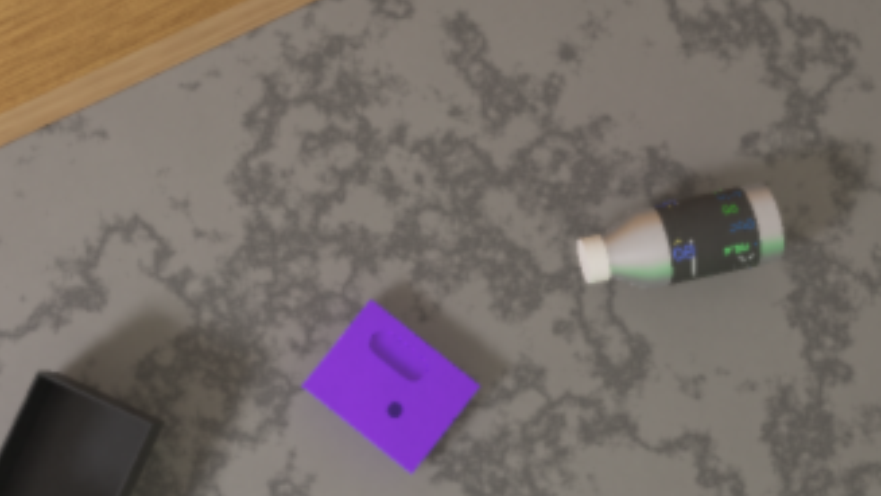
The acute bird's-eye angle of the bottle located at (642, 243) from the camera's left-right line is 12 deg.
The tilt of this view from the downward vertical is 7 deg.
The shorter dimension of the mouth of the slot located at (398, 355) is 0.7 in.
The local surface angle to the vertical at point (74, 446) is 90 deg.
